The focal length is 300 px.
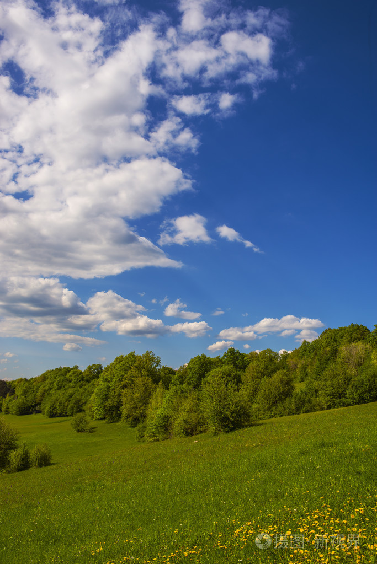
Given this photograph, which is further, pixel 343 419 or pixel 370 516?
pixel 343 419

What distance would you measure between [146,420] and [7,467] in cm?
2648

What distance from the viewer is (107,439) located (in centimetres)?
6725

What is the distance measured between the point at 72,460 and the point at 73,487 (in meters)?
23.9

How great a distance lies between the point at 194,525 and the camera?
11664 mm

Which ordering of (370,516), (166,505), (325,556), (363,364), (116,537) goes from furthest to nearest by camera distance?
(363,364) → (166,505) → (116,537) → (370,516) → (325,556)

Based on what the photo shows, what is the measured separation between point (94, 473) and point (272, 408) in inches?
1537

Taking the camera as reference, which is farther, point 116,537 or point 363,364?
point 363,364

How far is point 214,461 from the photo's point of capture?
68.8 feet

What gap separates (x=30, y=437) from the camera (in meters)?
75.7

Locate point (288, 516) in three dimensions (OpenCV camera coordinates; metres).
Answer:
(3.28, 7.71, 9.97)

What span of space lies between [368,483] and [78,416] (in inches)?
3204

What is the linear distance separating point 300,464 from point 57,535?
12352 mm

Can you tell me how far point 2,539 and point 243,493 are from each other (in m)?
12.9

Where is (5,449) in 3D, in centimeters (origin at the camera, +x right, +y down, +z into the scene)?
(-2580, 2361, 4291)

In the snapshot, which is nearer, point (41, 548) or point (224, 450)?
point (41, 548)

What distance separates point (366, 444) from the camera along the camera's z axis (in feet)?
51.3

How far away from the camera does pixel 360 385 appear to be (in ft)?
170

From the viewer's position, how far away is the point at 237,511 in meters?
11.6

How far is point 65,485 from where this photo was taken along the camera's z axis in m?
25.9

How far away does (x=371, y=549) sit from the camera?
7.12 m

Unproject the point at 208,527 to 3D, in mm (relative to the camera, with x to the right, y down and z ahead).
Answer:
(741, 8917, 11031)

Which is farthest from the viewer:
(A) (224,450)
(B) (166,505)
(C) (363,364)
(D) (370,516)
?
(C) (363,364)
